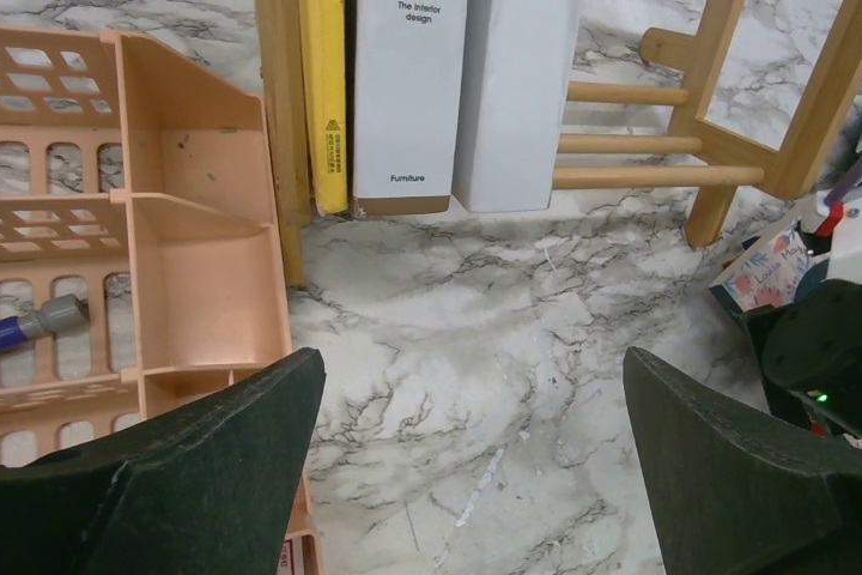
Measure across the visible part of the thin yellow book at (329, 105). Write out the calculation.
True span ≈ 1.5 cm
Endpoints: (306, 106), (344, 105)
Span in pixels = √((344 - 306)² + (106 - 105)²) = 38 px
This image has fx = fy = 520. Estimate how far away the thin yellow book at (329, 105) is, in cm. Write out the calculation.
Distance = focal length × true span / span in pixels = 520 × 1.5 / 38 = 20.5 cm
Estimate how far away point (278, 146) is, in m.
0.215
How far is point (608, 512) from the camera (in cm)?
38.1
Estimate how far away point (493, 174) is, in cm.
23.5
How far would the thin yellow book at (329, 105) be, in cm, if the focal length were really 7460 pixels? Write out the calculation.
Distance = focal length × true span / span in pixels = 7460 × 1.5 / 38 = 294.5 cm
